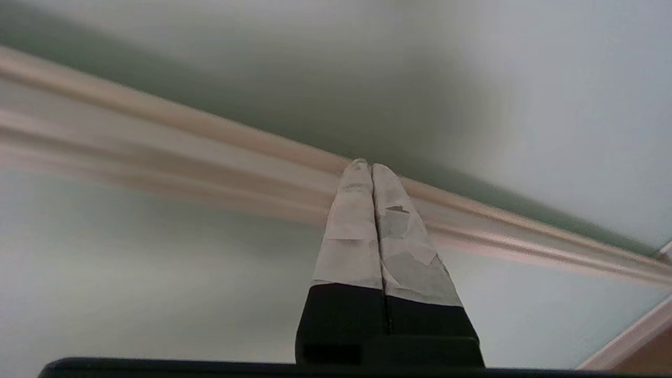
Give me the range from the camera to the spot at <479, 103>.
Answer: around 23 cm
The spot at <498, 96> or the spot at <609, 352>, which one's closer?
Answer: the spot at <498, 96>
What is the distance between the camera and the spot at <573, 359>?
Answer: around 46 cm
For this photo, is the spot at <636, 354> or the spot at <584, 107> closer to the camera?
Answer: the spot at <584, 107>
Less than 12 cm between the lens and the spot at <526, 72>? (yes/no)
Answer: no
